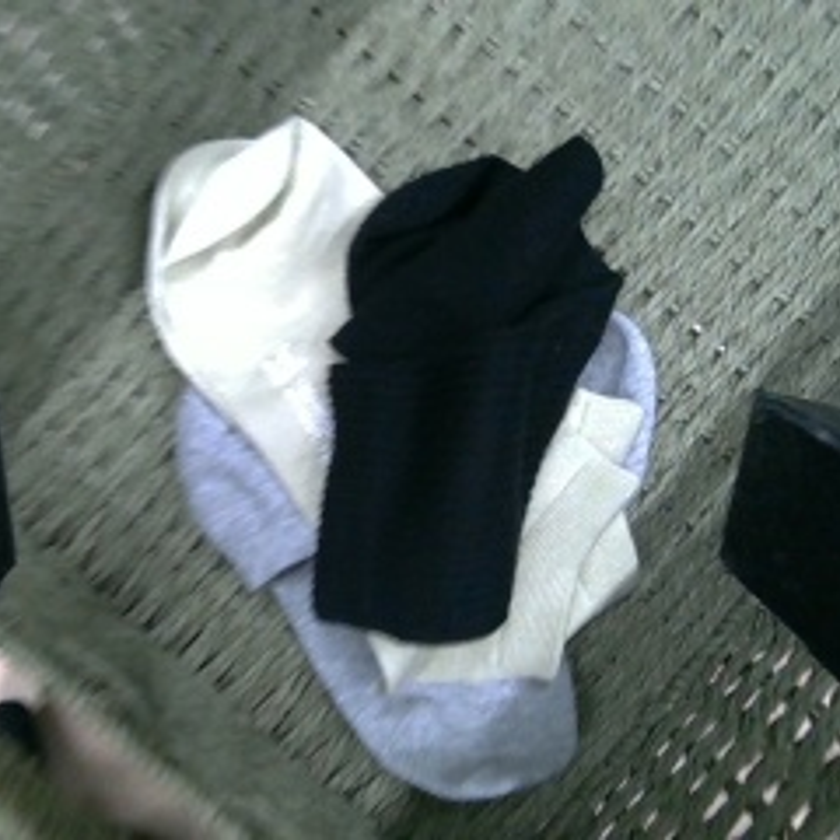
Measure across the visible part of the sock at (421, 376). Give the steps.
True size ~ 6.0 cm
Edges: (343, 362), (564, 403)
Apparent size = sqrt((564 - 343)**2 + (403 - 362)**2) = 225 px
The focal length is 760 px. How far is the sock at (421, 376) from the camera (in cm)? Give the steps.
Distance from the camera = focal length * true size / apparent size = 760 * 6.0 / 225 = 20.3 cm
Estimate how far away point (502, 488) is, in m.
0.183
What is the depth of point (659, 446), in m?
0.237
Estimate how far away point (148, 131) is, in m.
0.238
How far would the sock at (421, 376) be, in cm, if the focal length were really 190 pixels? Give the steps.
Distance from the camera = focal length * true size / apparent size = 190 * 6.0 / 225 = 5.1 cm
